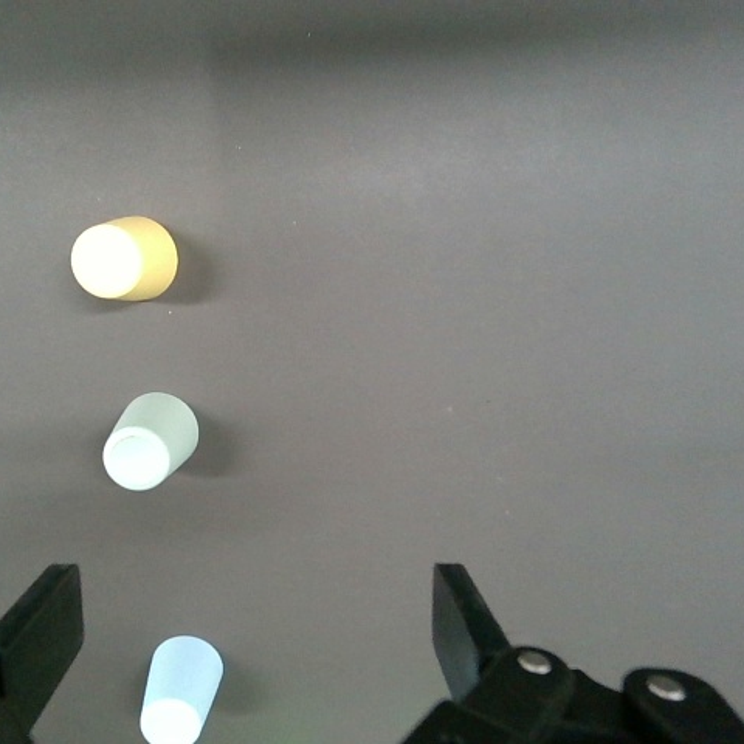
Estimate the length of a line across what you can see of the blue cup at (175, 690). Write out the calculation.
Physical span ≈ 6.8 cm
Edges: (146, 682), (213, 701)
Apparent span = √((213 − 146)² + (701 − 682)²) = 70 px
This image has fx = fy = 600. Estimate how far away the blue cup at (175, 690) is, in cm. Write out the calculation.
Depth = focal length × physical span ÷ apparent span = 600 × 6.8 ÷ 70 = 58.3 cm
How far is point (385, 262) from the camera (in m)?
0.54
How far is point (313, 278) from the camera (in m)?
0.55
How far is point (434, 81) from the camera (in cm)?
50.8
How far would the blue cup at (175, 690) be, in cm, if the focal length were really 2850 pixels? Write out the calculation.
Depth = focal length × physical span ÷ apparent span = 2850 × 6.8 ÷ 70 = 276.9 cm
